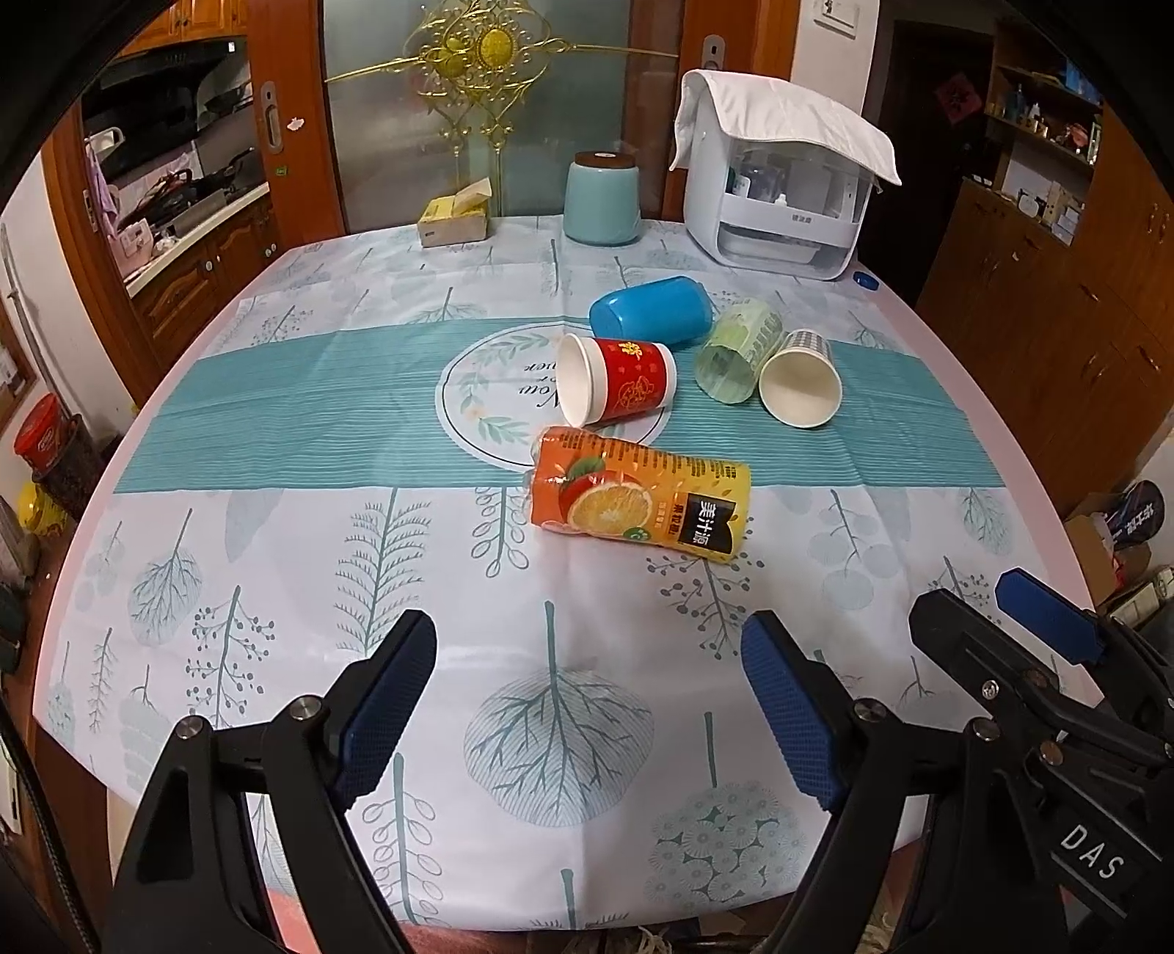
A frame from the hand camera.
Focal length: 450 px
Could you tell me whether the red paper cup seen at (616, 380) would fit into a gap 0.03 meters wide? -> No.
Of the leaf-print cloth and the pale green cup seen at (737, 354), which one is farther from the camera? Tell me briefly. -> The pale green cup, by depth.
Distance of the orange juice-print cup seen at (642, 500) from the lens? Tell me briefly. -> It's about 0.243 meters away.
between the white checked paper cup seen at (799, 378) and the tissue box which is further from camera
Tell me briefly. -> The tissue box.
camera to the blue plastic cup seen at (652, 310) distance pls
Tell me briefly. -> Depth: 0.373 meters.
